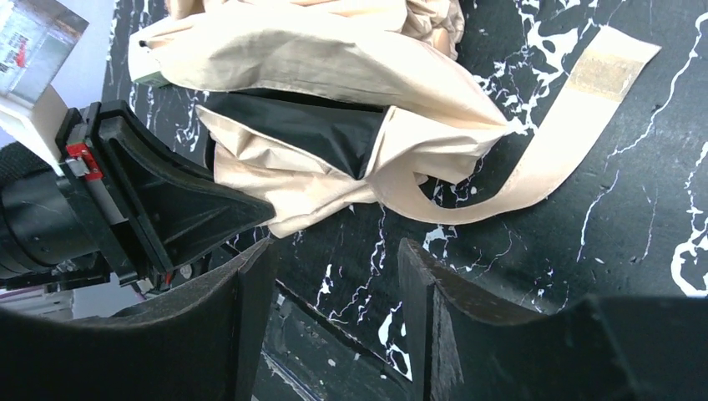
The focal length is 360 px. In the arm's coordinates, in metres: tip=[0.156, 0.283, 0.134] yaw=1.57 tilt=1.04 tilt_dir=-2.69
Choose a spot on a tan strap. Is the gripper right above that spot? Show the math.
Tan strap: at (551, 159)
Where the gripper would land: (447, 232)
Gap right in the image ~ 0.063 m
Gap up in the image ~ 0.044 m
Image right, in the arm's axes = (cos(yaw), sin(yaw)) = (cos(1.57), sin(1.57)) = (0.001, 1.000)
Image up, in the arm's axes = (-sin(yaw), cos(yaw)) = (-1.000, 0.001)
Move = gap right * image right + gap up * image up = 0.063 * (0.001, 1.000) + 0.044 * (-1.000, 0.001) = (-0.044, 0.063) m
New position = tip + move = (0.156, 0.283) + (-0.044, 0.063) = (0.112, 0.346) m
Length of the move = sqrt((-0.044)**2 + 0.063**2) = 0.077 m
Lined up (within 0.02 m)? 0.077 >= 0.02, so no
